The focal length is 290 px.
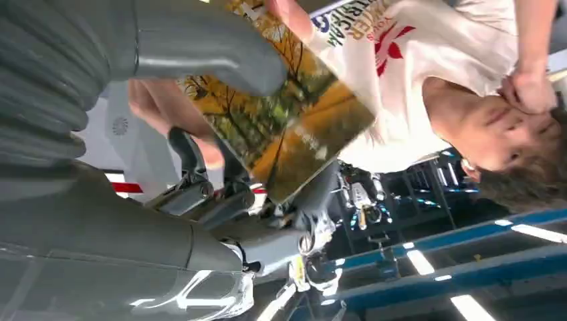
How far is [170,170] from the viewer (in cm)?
130.0

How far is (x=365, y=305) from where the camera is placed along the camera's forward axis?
423.8 centimetres

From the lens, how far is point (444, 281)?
12.650ft

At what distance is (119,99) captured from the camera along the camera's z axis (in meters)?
1.429

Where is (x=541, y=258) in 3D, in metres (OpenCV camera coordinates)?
(3.136, 1.164, 3.485)

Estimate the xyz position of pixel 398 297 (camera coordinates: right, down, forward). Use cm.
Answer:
(162.6, 191.4, 406.9)

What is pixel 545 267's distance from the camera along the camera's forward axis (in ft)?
11.462

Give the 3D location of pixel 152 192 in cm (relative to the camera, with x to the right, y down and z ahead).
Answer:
(-60.5, 13.9, 133.2)

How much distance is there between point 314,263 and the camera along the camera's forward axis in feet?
6.954

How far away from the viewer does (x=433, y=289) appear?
391.3 centimetres

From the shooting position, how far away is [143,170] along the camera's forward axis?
1352 mm

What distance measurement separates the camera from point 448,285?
3.852m
